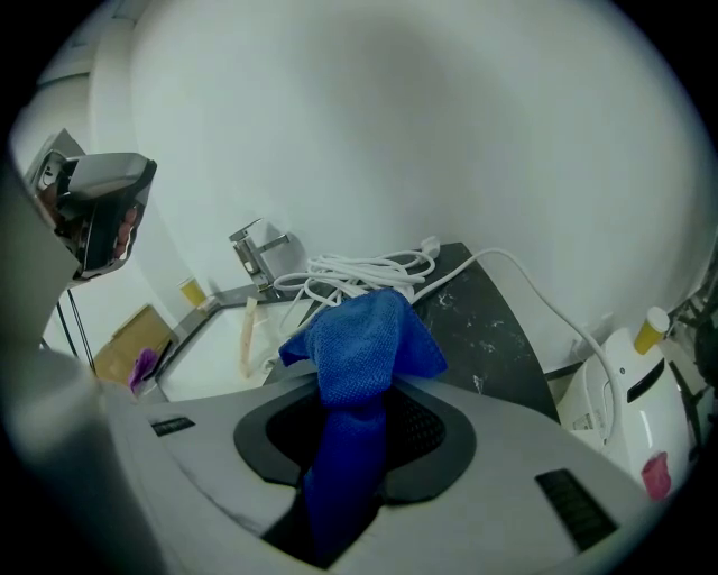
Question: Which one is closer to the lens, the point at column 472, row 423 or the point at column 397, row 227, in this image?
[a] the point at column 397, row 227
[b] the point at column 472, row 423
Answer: [b] the point at column 472, row 423

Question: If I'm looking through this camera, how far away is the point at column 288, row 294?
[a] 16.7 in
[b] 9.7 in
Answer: [a] 16.7 in

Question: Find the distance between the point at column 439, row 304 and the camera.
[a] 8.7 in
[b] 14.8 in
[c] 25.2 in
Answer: [a] 8.7 in

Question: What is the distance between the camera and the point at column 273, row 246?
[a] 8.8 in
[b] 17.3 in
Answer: [b] 17.3 in

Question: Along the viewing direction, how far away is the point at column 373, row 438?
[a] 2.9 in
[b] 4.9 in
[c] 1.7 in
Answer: [a] 2.9 in

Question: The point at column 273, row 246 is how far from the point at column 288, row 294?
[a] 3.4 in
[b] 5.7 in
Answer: [b] 5.7 in

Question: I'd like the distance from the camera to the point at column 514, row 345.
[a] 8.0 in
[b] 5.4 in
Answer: [b] 5.4 in

